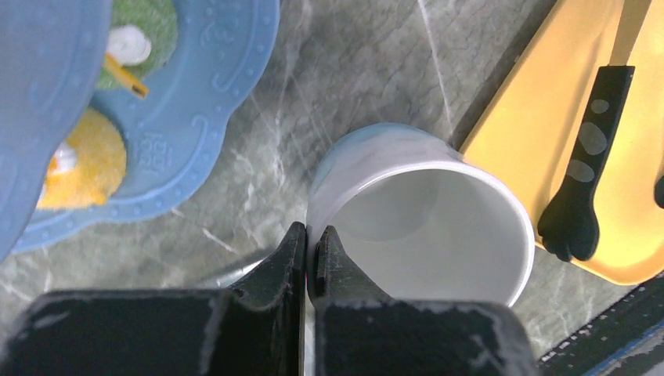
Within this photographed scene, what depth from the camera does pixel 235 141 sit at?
0.196m

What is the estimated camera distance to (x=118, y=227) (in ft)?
0.677

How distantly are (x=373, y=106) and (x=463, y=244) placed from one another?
0.092 meters

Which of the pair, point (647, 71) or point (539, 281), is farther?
point (539, 281)

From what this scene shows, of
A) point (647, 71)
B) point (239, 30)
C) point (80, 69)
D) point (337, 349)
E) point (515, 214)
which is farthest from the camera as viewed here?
point (647, 71)

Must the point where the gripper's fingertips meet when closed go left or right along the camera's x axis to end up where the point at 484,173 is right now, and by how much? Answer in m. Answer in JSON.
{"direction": "right", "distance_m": 0.058}

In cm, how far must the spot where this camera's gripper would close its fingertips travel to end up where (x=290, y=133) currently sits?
7.4

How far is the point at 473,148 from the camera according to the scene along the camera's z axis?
0.216m

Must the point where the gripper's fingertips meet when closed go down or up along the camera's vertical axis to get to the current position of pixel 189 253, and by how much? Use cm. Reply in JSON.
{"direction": "down", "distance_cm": 2.4}

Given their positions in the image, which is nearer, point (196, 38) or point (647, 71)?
point (196, 38)

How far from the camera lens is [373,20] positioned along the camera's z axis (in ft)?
0.597

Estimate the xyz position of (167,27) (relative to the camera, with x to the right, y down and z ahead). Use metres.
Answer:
(-0.072, -0.072, 0.147)

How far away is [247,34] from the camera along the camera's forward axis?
0.532 feet

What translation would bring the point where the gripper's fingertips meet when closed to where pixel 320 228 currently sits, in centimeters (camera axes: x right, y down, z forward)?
(0.2, -0.4, -3.2)

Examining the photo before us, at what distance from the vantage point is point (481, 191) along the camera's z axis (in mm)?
144

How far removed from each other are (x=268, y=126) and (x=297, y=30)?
5.4 cm

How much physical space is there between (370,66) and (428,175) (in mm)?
71

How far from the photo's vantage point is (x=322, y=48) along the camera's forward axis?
0.603 ft

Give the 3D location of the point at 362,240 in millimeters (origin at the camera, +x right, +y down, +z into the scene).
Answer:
(19, 30, 207)

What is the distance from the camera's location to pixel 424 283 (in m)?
0.174

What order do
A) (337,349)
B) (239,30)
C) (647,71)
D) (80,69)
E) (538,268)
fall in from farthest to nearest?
(538,268), (647,71), (239,30), (80,69), (337,349)

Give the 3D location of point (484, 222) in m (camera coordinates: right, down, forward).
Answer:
(0.070, 0.015, 0.154)

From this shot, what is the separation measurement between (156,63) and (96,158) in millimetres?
55

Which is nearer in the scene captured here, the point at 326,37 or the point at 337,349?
the point at 337,349

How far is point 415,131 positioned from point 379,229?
6.3 cm

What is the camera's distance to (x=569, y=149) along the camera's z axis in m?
0.229

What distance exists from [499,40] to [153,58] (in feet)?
0.608
